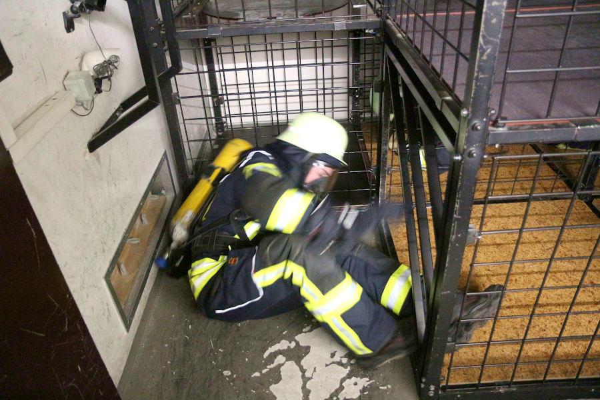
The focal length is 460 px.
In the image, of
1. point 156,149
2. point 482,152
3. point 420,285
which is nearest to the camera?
point 482,152

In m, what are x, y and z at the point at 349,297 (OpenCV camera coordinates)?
(0.19, 0.37, 1.77)

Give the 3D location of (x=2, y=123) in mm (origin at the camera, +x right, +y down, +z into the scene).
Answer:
(-699, -179, 1078)

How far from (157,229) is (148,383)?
2.48ft

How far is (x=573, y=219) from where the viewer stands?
2.53 metres

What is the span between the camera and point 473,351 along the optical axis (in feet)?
5.98

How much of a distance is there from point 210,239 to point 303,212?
43cm

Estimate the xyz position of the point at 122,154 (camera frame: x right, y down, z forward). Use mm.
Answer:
(-727, -187, 1878)

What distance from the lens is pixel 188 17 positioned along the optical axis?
2424 millimetres

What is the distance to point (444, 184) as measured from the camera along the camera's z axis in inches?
109

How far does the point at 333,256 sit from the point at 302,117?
624mm

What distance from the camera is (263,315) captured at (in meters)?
1.98

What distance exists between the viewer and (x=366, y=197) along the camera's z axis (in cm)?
270

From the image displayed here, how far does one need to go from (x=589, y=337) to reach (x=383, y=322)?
27.2 inches

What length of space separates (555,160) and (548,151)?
24cm

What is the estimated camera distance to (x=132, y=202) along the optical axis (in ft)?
6.44

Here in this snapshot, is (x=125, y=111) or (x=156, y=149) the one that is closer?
(x=125, y=111)

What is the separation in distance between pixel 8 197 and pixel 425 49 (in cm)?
144

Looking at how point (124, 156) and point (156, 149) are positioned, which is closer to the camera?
point (124, 156)

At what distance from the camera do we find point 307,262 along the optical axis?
1.78 meters

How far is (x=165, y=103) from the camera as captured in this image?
2.40 metres

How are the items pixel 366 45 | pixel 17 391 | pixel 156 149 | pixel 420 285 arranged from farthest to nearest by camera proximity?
1. pixel 366 45
2. pixel 156 149
3. pixel 420 285
4. pixel 17 391

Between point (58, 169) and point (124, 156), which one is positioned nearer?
point (58, 169)
